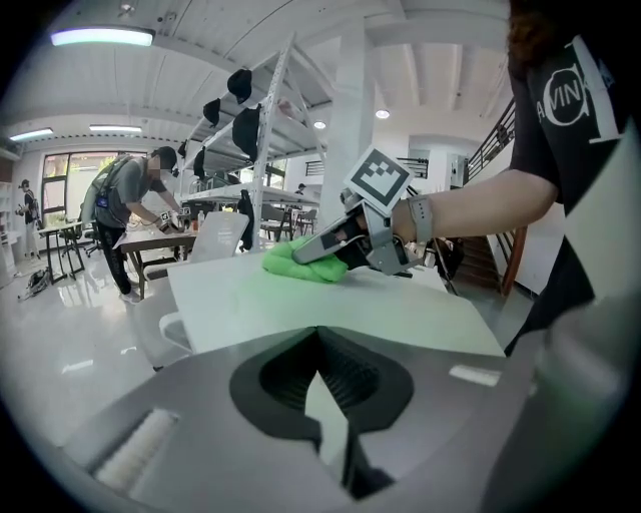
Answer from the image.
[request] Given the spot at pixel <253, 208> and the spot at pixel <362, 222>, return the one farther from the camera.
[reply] Farther: the spot at pixel <253, 208>
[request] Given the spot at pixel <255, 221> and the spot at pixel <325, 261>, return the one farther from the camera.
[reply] Farther: the spot at pixel <255, 221>
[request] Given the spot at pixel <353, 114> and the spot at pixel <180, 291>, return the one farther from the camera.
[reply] Farther: the spot at pixel <353, 114>
